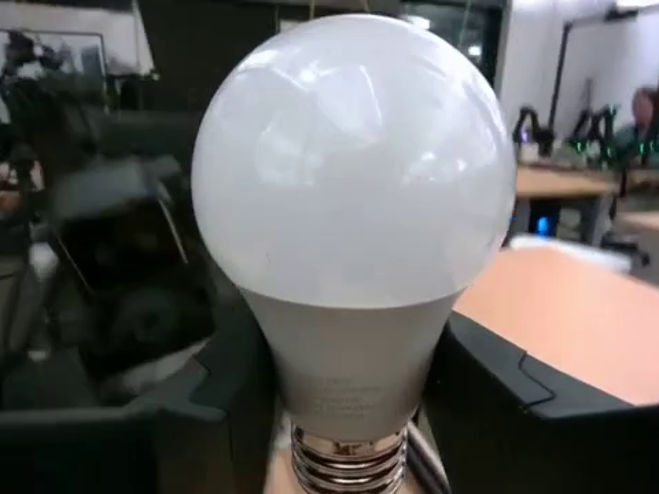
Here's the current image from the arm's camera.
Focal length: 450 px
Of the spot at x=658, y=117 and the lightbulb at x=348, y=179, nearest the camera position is the lightbulb at x=348, y=179.
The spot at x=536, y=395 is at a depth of 6.4 cm.
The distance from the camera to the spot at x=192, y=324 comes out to 19.2 cm.
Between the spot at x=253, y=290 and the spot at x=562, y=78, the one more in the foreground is the spot at x=253, y=290.
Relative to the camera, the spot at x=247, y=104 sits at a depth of 6.8 cm.
